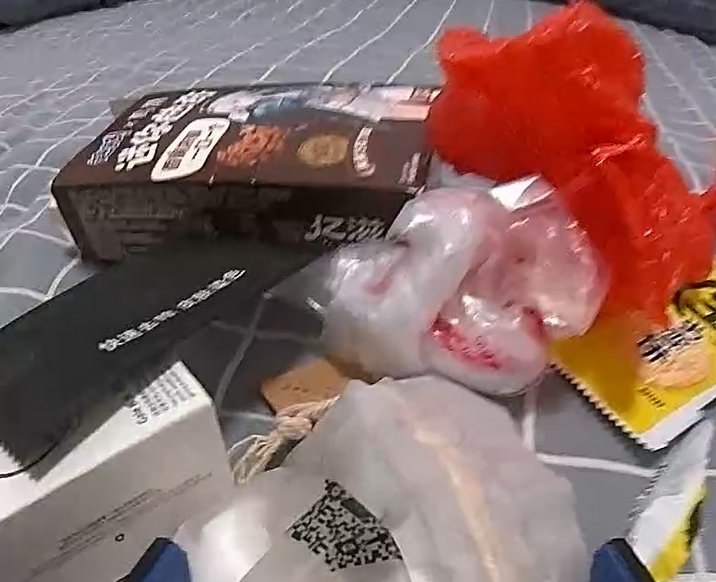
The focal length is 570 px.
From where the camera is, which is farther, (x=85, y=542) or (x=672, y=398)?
(x=672, y=398)

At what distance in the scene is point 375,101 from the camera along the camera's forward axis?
231 mm

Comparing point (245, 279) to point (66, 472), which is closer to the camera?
point (66, 472)

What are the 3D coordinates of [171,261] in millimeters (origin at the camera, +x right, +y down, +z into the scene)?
(-61, -11, 178)

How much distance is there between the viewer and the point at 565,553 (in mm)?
104

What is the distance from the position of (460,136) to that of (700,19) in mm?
750

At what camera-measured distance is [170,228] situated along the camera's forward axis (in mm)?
214

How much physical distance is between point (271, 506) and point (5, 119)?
48.0cm

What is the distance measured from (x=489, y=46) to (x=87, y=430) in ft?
0.489

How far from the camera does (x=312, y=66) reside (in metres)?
0.445

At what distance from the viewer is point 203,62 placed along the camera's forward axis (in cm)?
47.6

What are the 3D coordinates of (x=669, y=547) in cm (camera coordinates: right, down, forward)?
(7.5, 5.9, 11.0)

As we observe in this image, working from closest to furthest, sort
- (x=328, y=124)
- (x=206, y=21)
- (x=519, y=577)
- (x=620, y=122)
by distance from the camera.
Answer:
(x=519, y=577) < (x=620, y=122) < (x=328, y=124) < (x=206, y=21)

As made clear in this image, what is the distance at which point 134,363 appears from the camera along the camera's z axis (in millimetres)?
128

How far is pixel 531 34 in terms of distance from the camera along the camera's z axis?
0.482 feet

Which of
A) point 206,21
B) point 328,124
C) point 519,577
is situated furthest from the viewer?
point 206,21

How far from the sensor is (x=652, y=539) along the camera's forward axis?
0.371 ft

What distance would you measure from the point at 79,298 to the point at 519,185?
0.430 ft

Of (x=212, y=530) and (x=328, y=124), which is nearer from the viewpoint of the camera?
(x=212, y=530)

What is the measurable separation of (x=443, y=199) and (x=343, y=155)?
0.054 metres

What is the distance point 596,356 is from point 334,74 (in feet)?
1.088

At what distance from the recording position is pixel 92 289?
0.529 ft

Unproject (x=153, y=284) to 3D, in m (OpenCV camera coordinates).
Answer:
(-0.062, -0.004, 0.164)
